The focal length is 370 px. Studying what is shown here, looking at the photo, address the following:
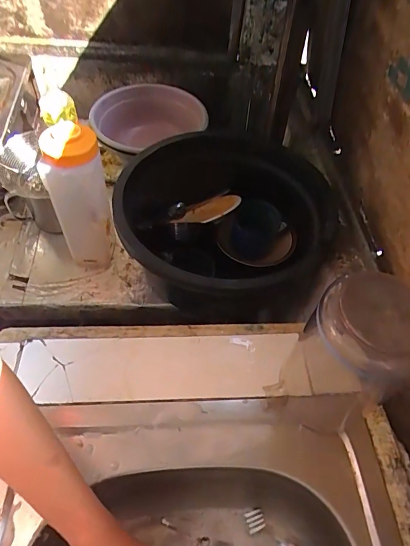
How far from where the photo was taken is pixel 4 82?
985 mm

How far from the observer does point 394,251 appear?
23.05 inches

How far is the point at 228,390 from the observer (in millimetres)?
506

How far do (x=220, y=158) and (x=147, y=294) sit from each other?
0.376 metres

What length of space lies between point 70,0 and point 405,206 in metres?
1.137

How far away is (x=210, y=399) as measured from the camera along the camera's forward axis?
1.626ft

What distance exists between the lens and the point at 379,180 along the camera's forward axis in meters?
0.649

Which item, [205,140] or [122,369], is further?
[205,140]

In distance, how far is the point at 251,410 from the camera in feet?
1.620

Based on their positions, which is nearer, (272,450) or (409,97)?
(272,450)

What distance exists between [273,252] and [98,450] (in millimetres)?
546

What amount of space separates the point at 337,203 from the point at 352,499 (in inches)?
23.05

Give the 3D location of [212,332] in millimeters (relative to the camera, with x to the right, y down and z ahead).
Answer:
(11, 89, 559)

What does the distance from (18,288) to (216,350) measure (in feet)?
1.613

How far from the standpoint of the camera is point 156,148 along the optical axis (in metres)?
0.911

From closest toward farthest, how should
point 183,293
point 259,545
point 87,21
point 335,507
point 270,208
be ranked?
point 335,507 < point 259,545 < point 183,293 < point 270,208 < point 87,21

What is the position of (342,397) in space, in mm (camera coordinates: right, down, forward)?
(187, 171, 508)

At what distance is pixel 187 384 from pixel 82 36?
1.191 meters

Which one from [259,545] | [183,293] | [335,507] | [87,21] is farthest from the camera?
[87,21]

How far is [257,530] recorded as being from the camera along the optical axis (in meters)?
0.496

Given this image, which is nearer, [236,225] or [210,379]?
[210,379]

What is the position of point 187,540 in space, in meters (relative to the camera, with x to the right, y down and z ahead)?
(-0.022, 0.353, 0.490)

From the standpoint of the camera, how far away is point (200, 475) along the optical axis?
46.4 cm
